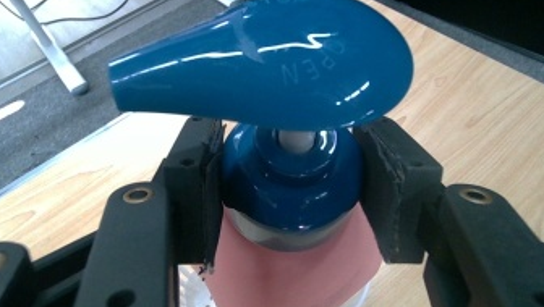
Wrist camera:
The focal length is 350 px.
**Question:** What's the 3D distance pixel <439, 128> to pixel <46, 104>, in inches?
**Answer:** 56.3

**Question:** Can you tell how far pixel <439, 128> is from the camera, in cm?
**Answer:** 37.2

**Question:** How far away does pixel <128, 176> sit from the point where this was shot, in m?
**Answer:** 0.361

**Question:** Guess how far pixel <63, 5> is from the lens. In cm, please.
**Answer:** 169.5

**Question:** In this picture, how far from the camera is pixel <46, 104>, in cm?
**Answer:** 133.0

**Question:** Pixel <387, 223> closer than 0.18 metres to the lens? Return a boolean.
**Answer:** True

